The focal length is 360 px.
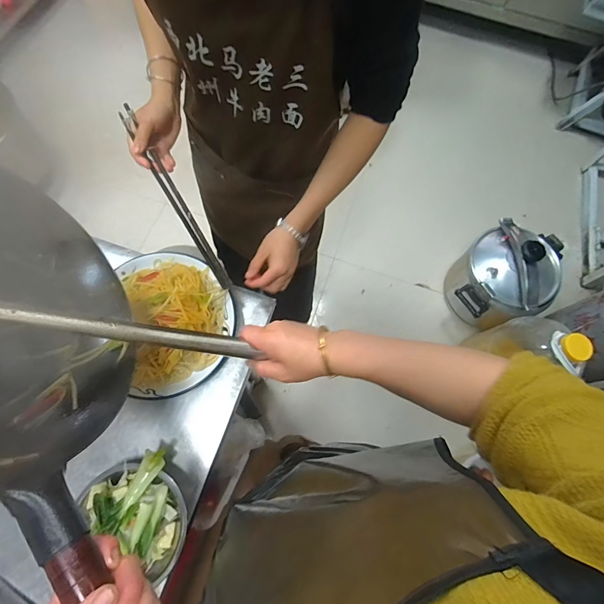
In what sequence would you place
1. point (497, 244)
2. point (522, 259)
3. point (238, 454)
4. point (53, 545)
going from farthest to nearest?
1. point (497, 244)
2. point (522, 259)
3. point (238, 454)
4. point (53, 545)

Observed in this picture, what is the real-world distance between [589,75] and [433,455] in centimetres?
258.4

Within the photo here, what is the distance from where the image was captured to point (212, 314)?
0.63 metres

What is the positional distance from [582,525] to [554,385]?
0.14m

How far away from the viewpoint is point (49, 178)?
1600mm

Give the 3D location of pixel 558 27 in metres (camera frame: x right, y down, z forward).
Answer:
(1.408, -1.510, 1.976)

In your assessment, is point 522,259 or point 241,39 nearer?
point 241,39

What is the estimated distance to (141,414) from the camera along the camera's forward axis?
0.61 meters

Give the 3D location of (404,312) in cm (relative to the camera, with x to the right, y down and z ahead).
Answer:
(44.8, 4.8, 157.9)

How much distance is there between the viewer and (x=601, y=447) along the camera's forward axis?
0.808 feet

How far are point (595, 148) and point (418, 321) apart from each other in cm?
149.7

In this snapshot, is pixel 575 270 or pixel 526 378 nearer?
pixel 526 378

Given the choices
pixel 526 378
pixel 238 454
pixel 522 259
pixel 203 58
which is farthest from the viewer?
pixel 522 259

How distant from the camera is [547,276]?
1.27 m

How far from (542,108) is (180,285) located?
243.0 cm

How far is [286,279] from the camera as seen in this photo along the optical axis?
59.7cm

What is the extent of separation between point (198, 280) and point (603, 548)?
577mm

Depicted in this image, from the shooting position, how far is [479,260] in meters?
1.46

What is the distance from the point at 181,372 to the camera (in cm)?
60.4

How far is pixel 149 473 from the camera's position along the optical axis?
52.0 cm

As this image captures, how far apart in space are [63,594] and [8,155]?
1.76 metres

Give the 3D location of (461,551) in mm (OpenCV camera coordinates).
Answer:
(96, 149, 216)

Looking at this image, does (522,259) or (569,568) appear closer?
(569,568)
